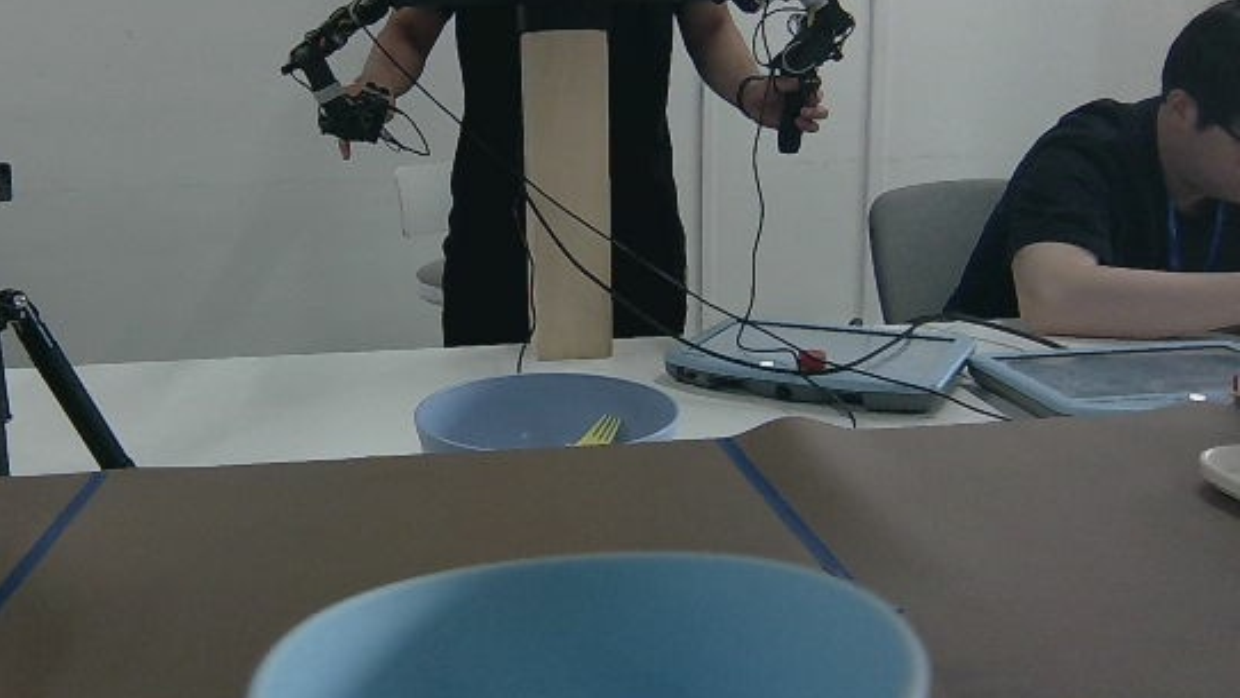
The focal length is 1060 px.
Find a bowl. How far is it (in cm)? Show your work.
Position in the image: (536, 408)
Endpoints: (414, 417), (675, 403)
Apparent size = √((675 - 414)² + (417 - 403)²) = 261 px
Actual size ≈ 19.3 cm
Depth = focal length × actual size / apparent size = 1060 × 19.3 / 261 = 78.4 cm
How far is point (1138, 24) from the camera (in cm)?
261.1
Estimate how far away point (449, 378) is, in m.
1.132
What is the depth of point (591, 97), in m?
1.235
